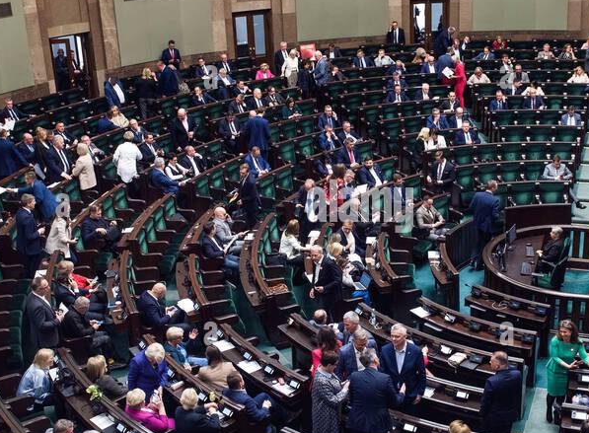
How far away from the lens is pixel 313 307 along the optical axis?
1166cm

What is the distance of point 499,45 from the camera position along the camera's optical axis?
22912 mm

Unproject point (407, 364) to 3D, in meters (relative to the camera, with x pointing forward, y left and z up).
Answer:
(8.60, -1.05, -1.37)

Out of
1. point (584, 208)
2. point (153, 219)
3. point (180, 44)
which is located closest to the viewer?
point (153, 219)

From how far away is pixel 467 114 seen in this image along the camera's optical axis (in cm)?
1798

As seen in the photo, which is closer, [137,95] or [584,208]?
[584,208]

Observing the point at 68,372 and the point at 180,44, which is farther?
the point at 180,44

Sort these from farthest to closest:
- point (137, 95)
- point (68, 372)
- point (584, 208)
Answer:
point (137, 95) > point (584, 208) > point (68, 372)

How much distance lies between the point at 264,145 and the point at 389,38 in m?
9.34

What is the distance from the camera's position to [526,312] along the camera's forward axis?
10.9m

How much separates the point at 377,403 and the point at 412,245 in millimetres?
5710

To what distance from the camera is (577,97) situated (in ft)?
63.4

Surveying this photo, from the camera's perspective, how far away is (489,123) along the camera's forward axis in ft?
60.8

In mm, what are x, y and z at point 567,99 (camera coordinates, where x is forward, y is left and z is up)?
(19134, -5632, 2419)

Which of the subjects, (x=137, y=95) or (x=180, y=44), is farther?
(x=180, y=44)

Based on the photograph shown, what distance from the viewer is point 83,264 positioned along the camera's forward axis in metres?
12.1

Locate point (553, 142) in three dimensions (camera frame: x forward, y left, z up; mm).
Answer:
(16282, -4553, 1299)

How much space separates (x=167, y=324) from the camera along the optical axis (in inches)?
409

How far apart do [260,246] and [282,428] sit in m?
4.23

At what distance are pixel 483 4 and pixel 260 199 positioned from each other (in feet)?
44.2

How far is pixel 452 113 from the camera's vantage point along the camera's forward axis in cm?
1756

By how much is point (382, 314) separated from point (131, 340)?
305 centimetres

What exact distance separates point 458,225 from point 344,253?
2953mm
